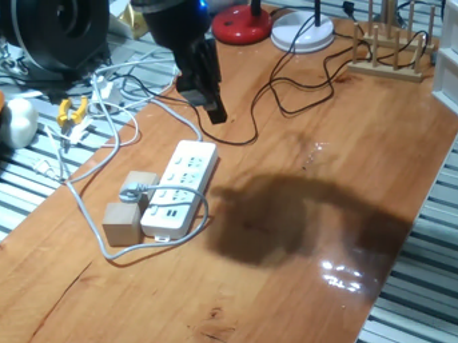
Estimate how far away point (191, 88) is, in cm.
75.1
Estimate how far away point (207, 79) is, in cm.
78.5
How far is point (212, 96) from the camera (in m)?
0.802
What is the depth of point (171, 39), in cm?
73.4
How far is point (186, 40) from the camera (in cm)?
73.5
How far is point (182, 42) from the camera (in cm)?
73.6
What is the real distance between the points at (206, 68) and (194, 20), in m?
0.066
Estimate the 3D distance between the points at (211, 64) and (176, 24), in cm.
8.7
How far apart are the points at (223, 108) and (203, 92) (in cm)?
7.2
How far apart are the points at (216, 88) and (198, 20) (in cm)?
10.8
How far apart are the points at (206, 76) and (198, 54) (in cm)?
3.0
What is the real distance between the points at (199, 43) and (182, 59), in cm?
4.6
